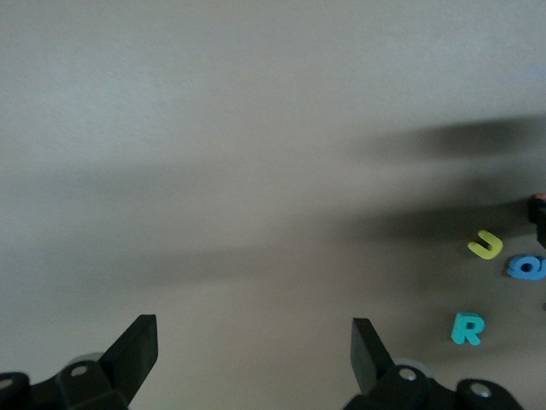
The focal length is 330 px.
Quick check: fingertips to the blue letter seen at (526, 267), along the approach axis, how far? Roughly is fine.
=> 6 inches
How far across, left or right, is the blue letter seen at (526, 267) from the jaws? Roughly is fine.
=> 10 inches to the right
